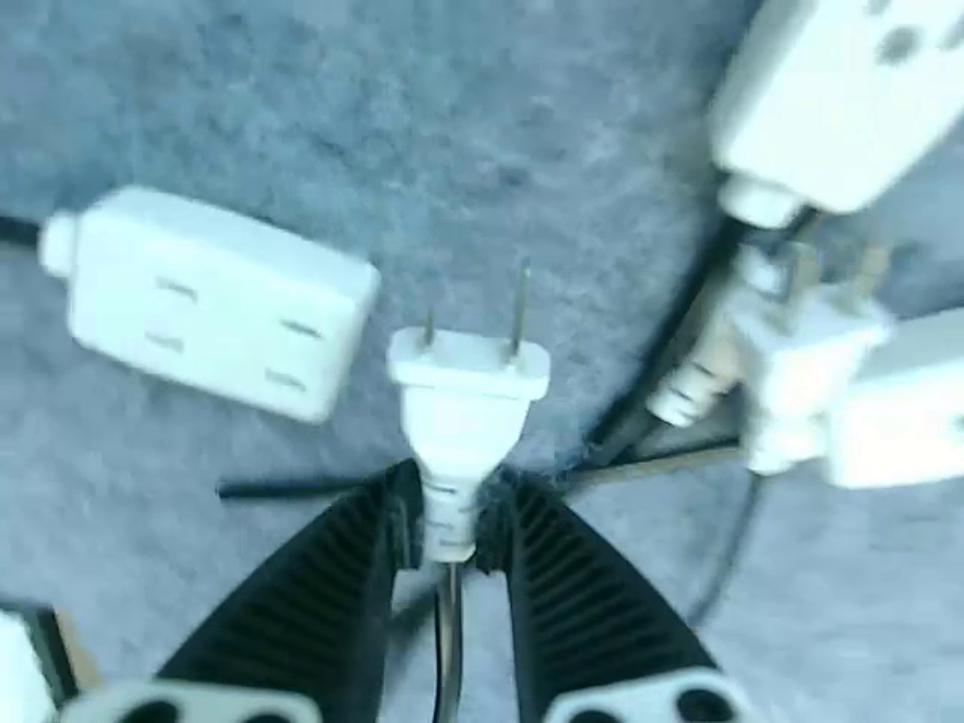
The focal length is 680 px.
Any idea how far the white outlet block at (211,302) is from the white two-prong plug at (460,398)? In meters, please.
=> Straight line: 0.045 m.
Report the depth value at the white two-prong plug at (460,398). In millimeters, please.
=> 110 mm or so.
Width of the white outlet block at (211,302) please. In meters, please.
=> Approximately 0.032 m.
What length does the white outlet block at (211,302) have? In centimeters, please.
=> Around 5.9 cm, longest side.
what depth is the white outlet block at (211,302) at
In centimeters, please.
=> Its depth is about 11.5 cm.
